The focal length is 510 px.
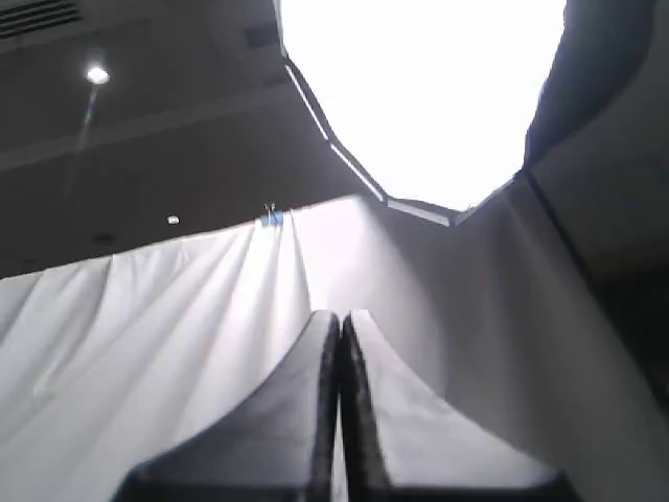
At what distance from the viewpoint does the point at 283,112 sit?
252.7cm

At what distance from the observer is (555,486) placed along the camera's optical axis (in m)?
0.052

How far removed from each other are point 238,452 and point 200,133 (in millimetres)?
2638

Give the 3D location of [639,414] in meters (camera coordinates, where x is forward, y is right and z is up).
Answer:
(0.630, 0.370, -0.226)

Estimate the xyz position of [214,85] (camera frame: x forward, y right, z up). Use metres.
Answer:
(2.321, -0.534, 0.642)

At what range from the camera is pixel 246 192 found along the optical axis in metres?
3.081

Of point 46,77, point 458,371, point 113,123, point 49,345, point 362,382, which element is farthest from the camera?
point 113,123

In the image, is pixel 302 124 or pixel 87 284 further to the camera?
pixel 302 124

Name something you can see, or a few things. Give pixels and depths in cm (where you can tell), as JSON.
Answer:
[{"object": "white drape", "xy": [157, 345], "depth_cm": 97.7}, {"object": "bright many-sided light panel", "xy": [418, 93]}]

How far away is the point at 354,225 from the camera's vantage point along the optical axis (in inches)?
38.44

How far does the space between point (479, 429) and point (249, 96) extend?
246.2cm

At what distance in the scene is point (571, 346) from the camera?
26.67 inches

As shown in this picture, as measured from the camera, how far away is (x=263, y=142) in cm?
269.7

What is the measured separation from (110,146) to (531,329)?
2.364 m

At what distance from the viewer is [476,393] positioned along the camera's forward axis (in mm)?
695

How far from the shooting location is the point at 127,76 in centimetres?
221.7

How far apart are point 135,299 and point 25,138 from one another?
181.5 centimetres

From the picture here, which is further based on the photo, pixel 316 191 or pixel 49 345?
pixel 316 191
